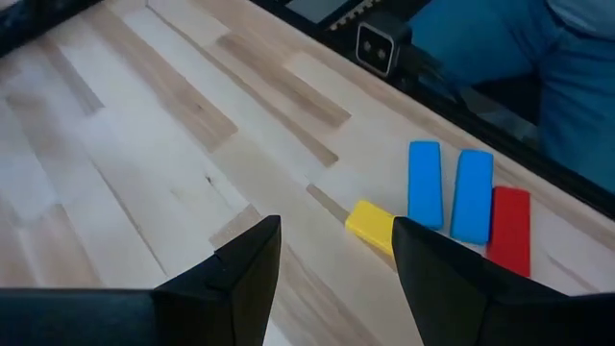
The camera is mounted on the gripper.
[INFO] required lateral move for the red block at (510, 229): right
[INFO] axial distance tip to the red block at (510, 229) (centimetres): 9.9
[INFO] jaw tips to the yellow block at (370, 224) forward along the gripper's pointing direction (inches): 4.5
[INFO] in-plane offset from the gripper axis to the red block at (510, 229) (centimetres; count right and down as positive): 13.3, 5.6
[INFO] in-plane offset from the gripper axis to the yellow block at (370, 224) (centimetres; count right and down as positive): 3.5, 6.0
